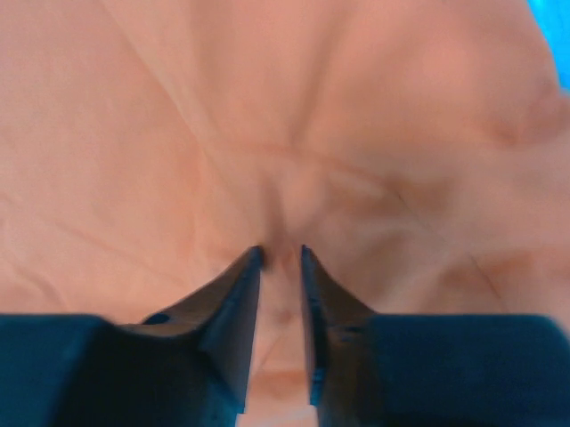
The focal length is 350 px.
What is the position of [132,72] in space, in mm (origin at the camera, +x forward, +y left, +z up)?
(144, 66, 58)

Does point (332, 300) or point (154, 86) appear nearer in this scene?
point (332, 300)

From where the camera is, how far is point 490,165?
15.6 centimetres

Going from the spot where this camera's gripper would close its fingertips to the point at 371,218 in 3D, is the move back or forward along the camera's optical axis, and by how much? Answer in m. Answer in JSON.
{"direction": "forward", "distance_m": 0.025}

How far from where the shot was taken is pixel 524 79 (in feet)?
0.45

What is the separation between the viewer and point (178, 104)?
15.1 centimetres

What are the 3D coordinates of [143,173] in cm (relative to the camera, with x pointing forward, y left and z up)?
(16.9, 7.1, 1.8)

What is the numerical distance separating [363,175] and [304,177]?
1.09 inches

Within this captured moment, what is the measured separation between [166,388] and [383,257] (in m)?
0.15

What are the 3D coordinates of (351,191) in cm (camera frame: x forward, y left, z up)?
(16.7, -2.8, 1.0)

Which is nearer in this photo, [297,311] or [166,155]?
[166,155]

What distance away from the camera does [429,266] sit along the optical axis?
0.19m

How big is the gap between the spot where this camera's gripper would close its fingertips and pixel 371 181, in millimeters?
56

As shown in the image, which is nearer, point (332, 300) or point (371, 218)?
point (332, 300)

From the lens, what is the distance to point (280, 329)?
0.22 metres

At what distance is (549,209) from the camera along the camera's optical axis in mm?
164

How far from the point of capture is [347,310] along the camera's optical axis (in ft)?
0.27

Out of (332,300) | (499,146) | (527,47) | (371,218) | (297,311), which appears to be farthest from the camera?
(297,311)

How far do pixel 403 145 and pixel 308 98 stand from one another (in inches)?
1.84

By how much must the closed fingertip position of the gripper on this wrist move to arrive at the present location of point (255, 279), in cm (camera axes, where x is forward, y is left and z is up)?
(0.2, 1.0, -1.1)

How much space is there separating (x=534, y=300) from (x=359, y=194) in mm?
117

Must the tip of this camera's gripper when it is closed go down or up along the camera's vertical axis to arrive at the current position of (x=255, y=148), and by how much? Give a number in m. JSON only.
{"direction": "up", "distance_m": 0.047}

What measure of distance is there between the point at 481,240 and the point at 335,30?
0.12m

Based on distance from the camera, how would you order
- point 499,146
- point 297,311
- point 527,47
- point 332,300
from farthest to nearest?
point 297,311 → point 499,146 → point 527,47 → point 332,300

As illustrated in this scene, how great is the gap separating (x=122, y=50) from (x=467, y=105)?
0.14m

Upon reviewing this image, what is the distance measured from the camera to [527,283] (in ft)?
0.61

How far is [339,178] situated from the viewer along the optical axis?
16.4cm
